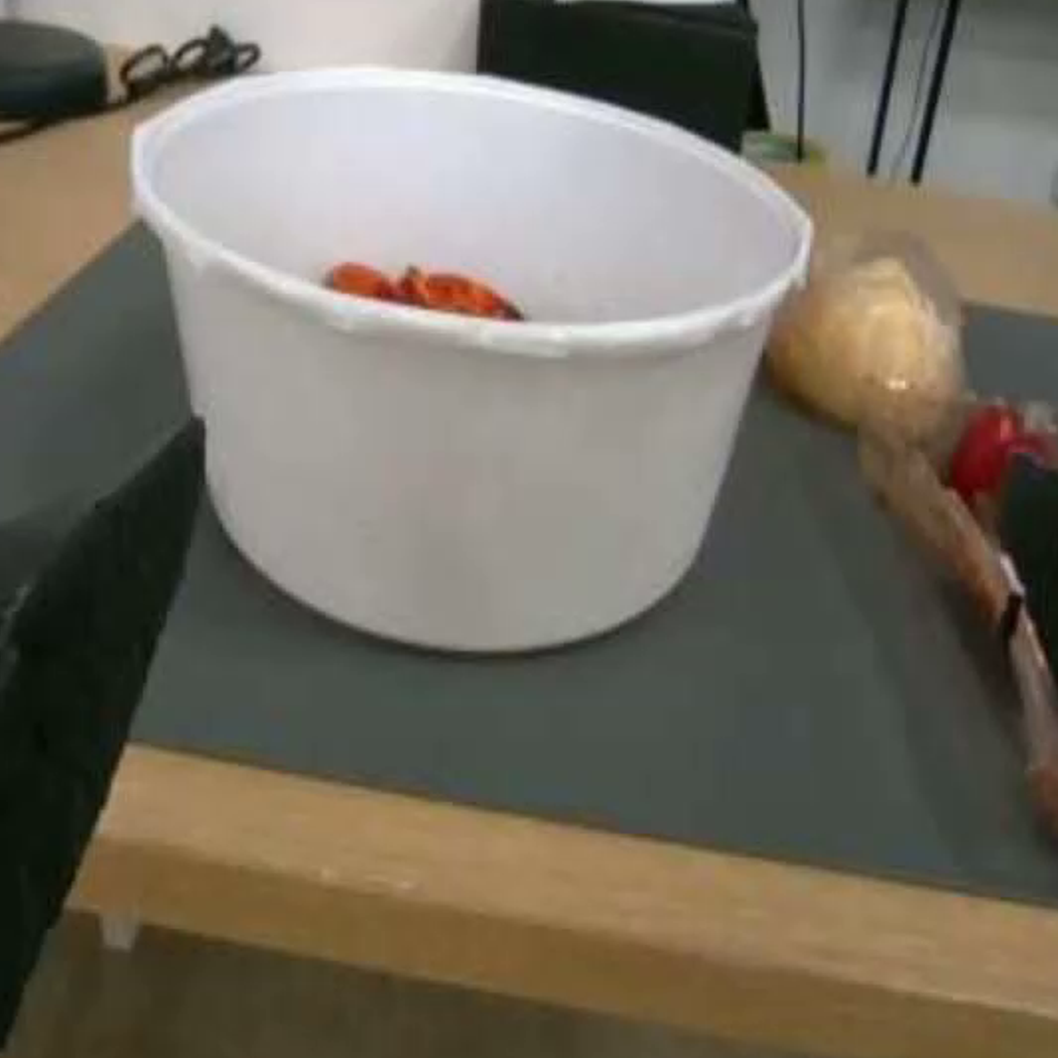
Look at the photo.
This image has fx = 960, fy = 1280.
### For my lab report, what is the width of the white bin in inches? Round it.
7

